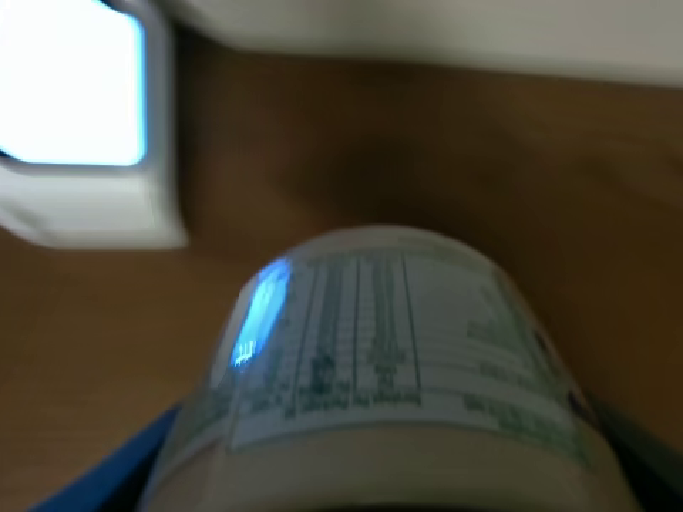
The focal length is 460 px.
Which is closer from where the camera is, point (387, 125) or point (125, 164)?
point (125, 164)

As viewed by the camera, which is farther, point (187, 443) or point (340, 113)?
point (340, 113)

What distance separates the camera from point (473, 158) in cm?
33.5

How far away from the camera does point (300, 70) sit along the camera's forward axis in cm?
33.3

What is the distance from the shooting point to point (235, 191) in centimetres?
30.9

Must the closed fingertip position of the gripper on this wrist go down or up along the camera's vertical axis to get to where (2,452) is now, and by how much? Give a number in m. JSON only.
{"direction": "down", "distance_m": 0.073}

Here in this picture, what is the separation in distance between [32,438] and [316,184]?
221 millimetres

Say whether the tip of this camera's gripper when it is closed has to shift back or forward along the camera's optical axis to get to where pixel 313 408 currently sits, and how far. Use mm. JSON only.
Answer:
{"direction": "back", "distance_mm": 39}

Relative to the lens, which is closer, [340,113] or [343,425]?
[343,425]

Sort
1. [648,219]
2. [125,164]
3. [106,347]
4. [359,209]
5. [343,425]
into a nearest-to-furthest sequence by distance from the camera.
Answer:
[343,425] → [125,164] → [106,347] → [359,209] → [648,219]

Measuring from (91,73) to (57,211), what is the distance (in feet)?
0.232

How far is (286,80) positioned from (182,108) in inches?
2.90

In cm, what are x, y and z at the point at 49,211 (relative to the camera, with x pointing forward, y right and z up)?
(24.1, -14.7, 2.3)

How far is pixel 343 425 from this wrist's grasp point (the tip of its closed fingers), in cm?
4.5

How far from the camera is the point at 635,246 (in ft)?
1.105

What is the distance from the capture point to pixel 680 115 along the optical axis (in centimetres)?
36.9

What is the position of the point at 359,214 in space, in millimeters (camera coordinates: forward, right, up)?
(315, 13, 29)

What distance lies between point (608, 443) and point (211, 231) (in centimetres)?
26.9

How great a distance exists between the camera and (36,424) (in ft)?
0.876

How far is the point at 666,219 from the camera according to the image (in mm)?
345

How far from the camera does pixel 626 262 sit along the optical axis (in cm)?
33.3

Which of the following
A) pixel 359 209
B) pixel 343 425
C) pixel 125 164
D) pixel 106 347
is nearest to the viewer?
pixel 343 425

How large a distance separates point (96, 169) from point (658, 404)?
0.385 m

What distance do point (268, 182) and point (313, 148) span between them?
0.132 feet

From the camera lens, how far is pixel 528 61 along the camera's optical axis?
1.165 feet

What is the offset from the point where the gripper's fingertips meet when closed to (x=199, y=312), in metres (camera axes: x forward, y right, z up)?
(0.194, -0.092, 0.000)

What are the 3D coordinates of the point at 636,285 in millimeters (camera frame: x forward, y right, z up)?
(330, 222, -22)
